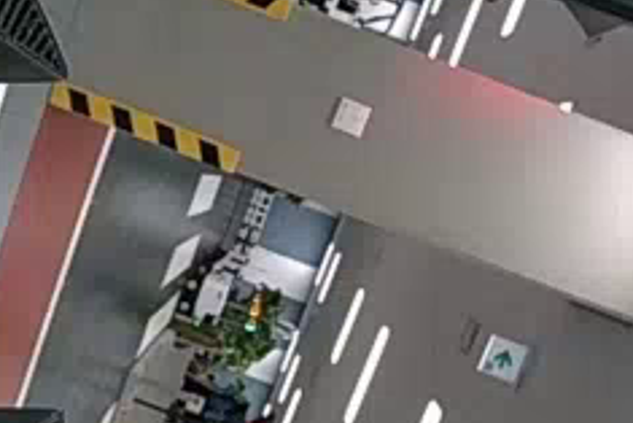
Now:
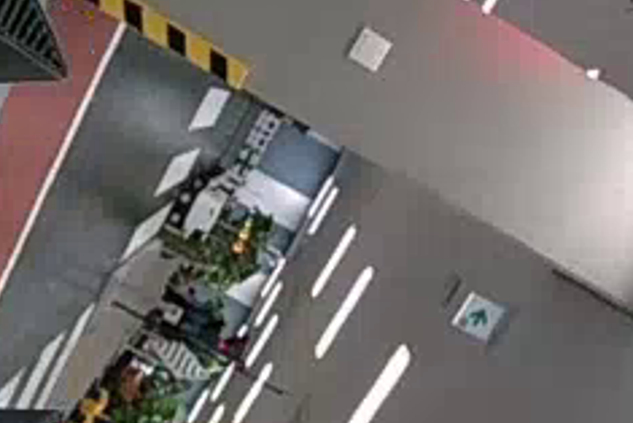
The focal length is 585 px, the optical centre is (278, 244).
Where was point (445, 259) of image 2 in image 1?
[459, 307]
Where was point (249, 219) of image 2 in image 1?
[257, 296]
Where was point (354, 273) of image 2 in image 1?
[370, 335]
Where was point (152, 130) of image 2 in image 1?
[152, 223]
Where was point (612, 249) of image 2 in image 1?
[621, 271]
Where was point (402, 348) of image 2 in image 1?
[432, 403]
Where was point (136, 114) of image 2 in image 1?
[136, 208]
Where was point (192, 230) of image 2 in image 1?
[203, 316]
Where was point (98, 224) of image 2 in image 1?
[110, 323]
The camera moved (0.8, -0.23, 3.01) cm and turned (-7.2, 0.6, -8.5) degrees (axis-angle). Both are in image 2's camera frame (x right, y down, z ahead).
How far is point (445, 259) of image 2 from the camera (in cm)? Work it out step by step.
In image 1: (459, 307)
Lens distortion: small
Corrected for the turn = (459, 307) rotated by (7.2, -0.6, 8.5) degrees = (445, 259)
Shift in x = 445 - 445 = 0 px, too small to triangulate
Depth by eye: about 456.1 cm
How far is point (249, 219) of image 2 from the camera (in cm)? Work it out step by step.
In image 1: (257, 296)
Lens distortion: small
Corrected for the turn = (257, 296) rotated by (7.2, -0.6, 8.5) degrees = (249, 218)
Shift in y = 218 - 219 = -1 px, too small to triangulate
Depth by eye: about 773.8 cm
